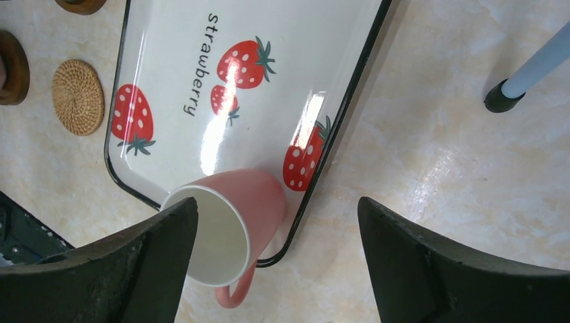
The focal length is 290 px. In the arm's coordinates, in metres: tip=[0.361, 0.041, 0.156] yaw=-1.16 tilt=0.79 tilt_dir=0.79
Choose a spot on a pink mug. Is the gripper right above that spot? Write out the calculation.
Pink mug: pixel (238, 195)
Where the gripper would land: (332, 164)
Error right in the picture: about -0.054 m
Error up in the picture: about -0.015 m
Picture right, in the arm's axes = (cos(yaw), sin(yaw)) = (cos(-1.16), sin(-1.16)) = (0.399, -0.917)
Picture up, in the arm's axes = (-sin(yaw), cos(yaw)) = (0.917, 0.399)
Move = error right * picture right + error up * picture up = -0.054 * (0.399, -0.917) + (-0.015) * (0.917, 0.399) = (-0.035, 0.044) m
Goal = tip + move = (0.361, 0.041) + (-0.035, 0.044) = (0.326, 0.085) m
Distance to move = sqrt((-0.035)^2 + 0.044^2) = 0.056 m
Lined up (within 0.02 m)? 0.056 >= 0.02, so no
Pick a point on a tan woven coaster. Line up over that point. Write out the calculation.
Tan woven coaster: pixel (76, 85)
Where the gripper would land: (332, 164)
Error right in the picture: about -0.343 m
Error up in the picture: about 0.087 m
Picture right, in the arm's axes = (cos(yaw), sin(yaw)) = (cos(-1.16), sin(-1.16)) = (0.399, -0.917)
Picture up, in the arm's axes = (-sin(yaw), cos(yaw)) = (0.917, 0.399)
Move = error right * picture right + error up * picture up = -0.343 * (0.399, -0.917) + 0.087 * (0.917, 0.399) = (-0.057, 0.349) m
Goal = tip + move = (0.361, 0.041) + (-0.057, 0.349) = (0.304, 0.390) m
Distance to move = sqrt((-0.057)^2 + 0.349^2) = 0.354 m
Lined up already (within 0.02 m)? 0.354 >= 0.02, so no
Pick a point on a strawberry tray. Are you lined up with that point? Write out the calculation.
Strawberry tray: pixel (240, 70)
Where the gripper would land: (332, 164)
Error right in the picture: about -0.095 m
Error up in the picture: about 0.092 m
Picture right, in the arm's axes = (cos(yaw), sin(yaw)) = (cos(-1.16), sin(-1.16)) = (0.399, -0.917)
Picture up, in the arm's axes = (-sin(yaw), cos(yaw)) = (0.917, 0.399)
Move = error right * picture right + error up * picture up = -0.095 * (0.399, -0.917) + 0.092 * (0.917, 0.399) = (0.046, 0.124) m
Goal = tip + move = (0.361, 0.041) + (0.046, 0.124) = (0.407, 0.165) m
Distance to move = sqrt(0.046^2 + 0.124^2) = 0.132 m
Lined up (within 0.02 m)? 0.132 >= 0.02, so no
